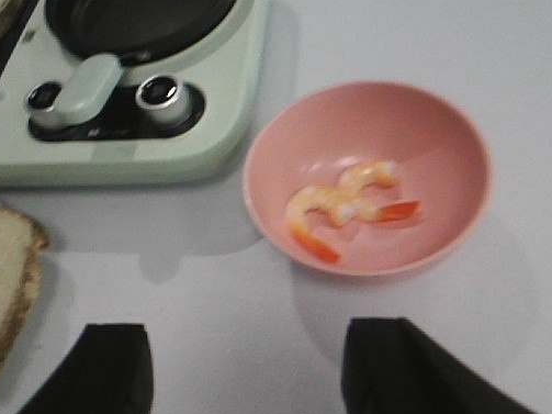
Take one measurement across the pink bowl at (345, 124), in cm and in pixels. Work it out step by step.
Real size ≈ 13.1 cm
Edge pixels: (243, 179), (489, 179)
Size in the image = 489 - 243 = 246 px
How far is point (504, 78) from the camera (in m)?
0.38
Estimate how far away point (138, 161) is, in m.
0.35
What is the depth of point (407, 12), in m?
0.44
